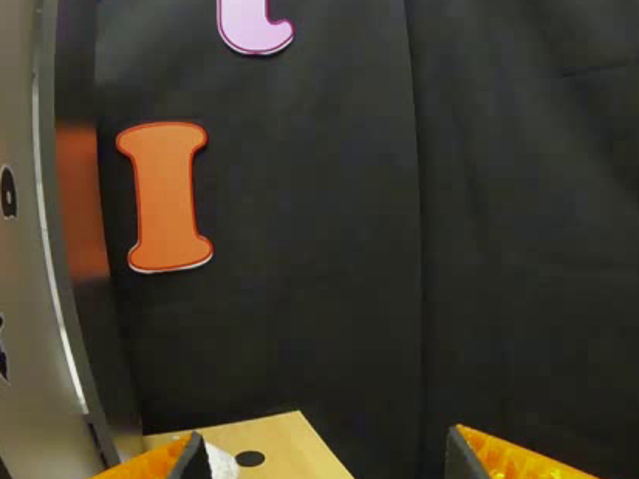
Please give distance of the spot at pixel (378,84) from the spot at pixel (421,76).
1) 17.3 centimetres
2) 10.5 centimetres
2)

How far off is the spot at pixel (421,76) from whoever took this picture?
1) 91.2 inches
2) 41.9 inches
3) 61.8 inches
2)

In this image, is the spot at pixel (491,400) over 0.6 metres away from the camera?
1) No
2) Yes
2)

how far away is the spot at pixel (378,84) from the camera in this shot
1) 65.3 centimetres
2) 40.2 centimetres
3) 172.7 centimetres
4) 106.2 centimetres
4)

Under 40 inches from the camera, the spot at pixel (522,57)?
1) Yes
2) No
1)

